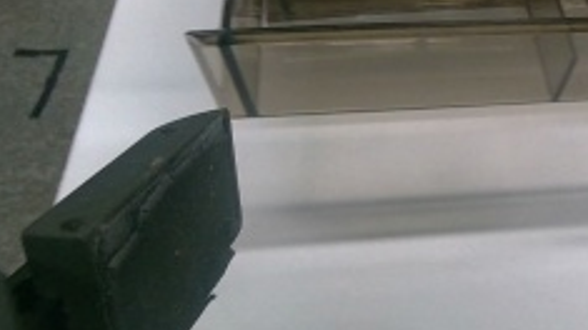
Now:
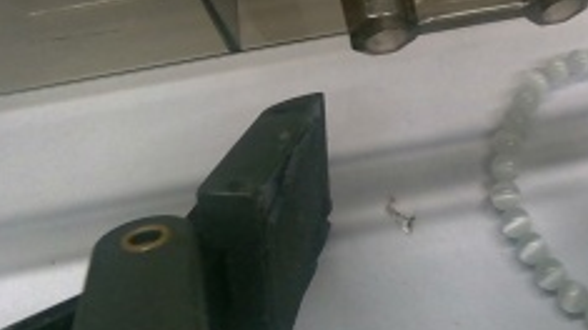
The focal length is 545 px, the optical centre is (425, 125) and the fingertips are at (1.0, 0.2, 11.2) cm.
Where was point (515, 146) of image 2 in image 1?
out of view
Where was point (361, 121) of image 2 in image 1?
[583, 164]
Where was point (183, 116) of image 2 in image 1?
[449, 145]
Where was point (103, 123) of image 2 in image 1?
[391, 143]
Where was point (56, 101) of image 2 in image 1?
[356, 123]
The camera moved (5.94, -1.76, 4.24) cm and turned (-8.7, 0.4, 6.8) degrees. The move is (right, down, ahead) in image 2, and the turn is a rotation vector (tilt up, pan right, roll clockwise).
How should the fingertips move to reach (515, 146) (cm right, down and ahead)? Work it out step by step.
Match in image 1: out of view, so can't triangulate
Estimated depth ≈ 11.5 cm
Right of the camera = (x - centre x) · depth / focal length = (515 - 425) · 11.5 / 545 = 1.9 cm
Down from the camera = (y - centre y) · depth / focal length = (146 - 125) · 11.5 / 545 = 0.4 cm
Offset = (right, down, depth) - fingertips = (1.9, 0.4, 11.5) - (1.0, 0.2, 11.2) = (0.9, 0.2, 0.3) cm
Between the fingers? yes
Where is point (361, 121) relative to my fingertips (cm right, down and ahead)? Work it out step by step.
Match in image 1: (583, 164)
Lens distortion: small
Corrected for the turn = (583, 164) rotated by (8.7, -0.4, -6.8) degrees = (578, 62)
Shift in x = 578 - 361 = 217 px
Pixels from centre = 578 - 425 = 153 px
Depth = (focal length · move right - pixels from centre · move ahead) / shift = (545 · 5.94 - 153 · 4.24) / 217 = (3237.3 - 648.72) / 217 = 2588.58 / 217 = 11.9 cm
Right of the camera = (x - centre x) · depth / focal length = (361 - 425) · 11.9 / 545 = -1.4 cm
Down from the camera = (y - centre y) · depth / focal length = (121 - 125) · 11.9 / 545 = -0.1 cm
Offset = (right, down, depth) - fingertips = (-1.4, -0.1, 11.9) - (1.0, 0.2, 11.2) = (-2.4, -0.3, 0.7) cm
Between the fingers? maybe
